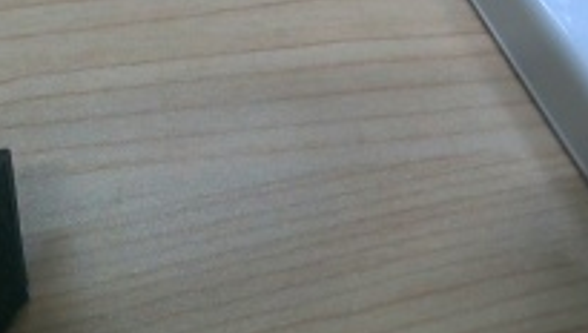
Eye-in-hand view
Taking depth into account, what's the distance between the surface at (x=480, y=124) and the surface at (x=15, y=78), in mm?
around 85 mm
Looking at this photo, what's the depth of the surface at (x=93, y=182), in mm?
around 104 mm
Find out if the surface at (x=577, y=210) is farther than 80 mm from the camera
Reply YES or NO.
YES
How far does the surface at (x=480, y=124) lie from the point of view of this shot, in mm?
around 113 mm
Can you tell how far the surface at (x=107, y=55) is from the camera, in mm?
around 115 mm
Tell me the distance from the camera to the surface at (x=586, y=271). Use mm.
around 102 mm
Work out how far the surface at (x=98, y=222) is from the camera's viewpoint. Use mm.
around 101 mm
From the camera, how far is the surface at (x=15, y=78), in mm?
around 112 mm
